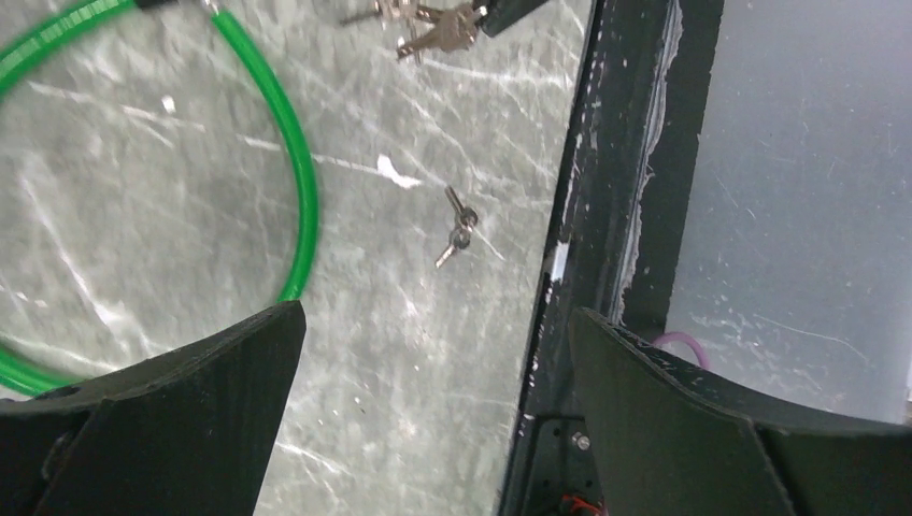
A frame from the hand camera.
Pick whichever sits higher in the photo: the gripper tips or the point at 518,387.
the gripper tips
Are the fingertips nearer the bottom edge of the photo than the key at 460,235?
yes
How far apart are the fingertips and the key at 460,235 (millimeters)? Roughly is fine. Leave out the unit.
177
